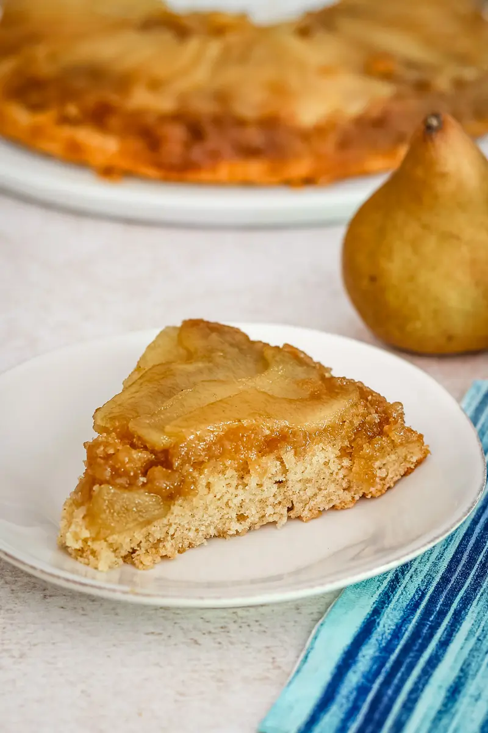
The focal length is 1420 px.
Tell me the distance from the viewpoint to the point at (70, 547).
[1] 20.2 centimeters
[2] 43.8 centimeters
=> 2
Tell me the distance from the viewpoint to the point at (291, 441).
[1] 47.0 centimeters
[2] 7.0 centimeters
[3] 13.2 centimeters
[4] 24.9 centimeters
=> 1
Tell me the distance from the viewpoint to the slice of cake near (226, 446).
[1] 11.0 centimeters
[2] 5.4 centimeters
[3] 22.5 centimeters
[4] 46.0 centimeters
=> 4
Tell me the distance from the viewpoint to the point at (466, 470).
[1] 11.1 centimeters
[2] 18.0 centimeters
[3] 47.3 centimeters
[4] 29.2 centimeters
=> 3
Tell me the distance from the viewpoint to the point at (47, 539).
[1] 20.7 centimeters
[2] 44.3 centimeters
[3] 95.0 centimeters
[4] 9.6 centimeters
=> 2
